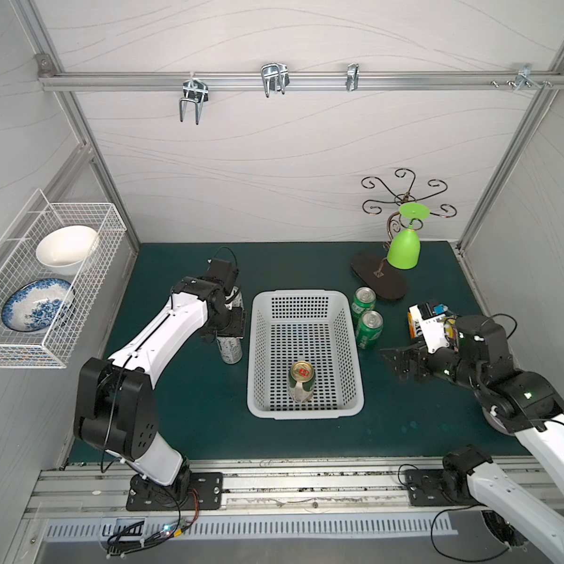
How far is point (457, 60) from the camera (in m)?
0.826
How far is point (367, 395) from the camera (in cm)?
79.4
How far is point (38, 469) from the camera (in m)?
0.770
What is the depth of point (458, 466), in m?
0.657
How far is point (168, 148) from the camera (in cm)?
98.5
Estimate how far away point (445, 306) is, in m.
0.613
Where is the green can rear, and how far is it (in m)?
(364, 299), 0.961 m
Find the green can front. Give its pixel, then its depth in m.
(371, 323), 0.910 m
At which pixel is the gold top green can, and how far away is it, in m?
(302, 375), 0.808 m
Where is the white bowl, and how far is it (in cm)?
(66, 242), 73.0 cm
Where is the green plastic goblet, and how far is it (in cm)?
(403, 253), 94.0 cm
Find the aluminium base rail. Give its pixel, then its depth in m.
(48, 494), 0.758 m
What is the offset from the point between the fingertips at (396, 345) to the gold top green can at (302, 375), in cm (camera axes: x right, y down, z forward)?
-19.6, 8.5, 7.8
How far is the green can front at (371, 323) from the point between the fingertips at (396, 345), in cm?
18.2
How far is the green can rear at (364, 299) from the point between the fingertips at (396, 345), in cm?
24.6
